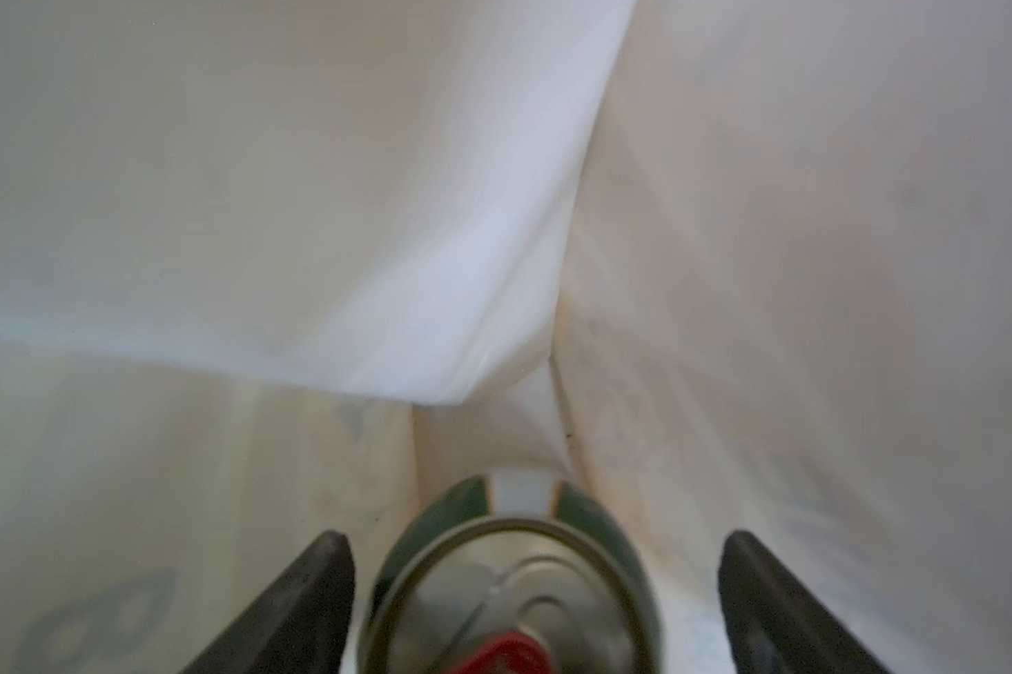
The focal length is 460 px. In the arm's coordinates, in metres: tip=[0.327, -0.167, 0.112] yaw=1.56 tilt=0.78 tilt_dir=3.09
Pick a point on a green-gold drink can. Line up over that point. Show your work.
Green-gold drink can: pixel (508, 626)
Spot straight below the gripper: (535, 563)
Gap right in the picture ≈ -0.005 m
Gap up in the picture ≈ -0.009 m
Picture right, in the arm's axes = (cos(yaw), sin(yaw)) = (cos(1.56), sin(1.56)) = (0.011, 1.000)
Picture up, in the arm's axes = (-sin(yaw), cos(yaw)) = (-1.000, 0.011)
Move = gap right × picture right + gap up × picture up = -0.005 × (0.011, 1.000) + (-0.009) × (-1.000, 0.011) = (0.009, -0.005) m
Goal = tip + move = (0.327, -0.167) + (0.009, -0.005) = (0.336, -0.172) m
Distance to move = √(0.009² + (-0.005)²) = 0.010 m
Already lined up (within 0.02 m)? 0.010 < 0.02, so yes
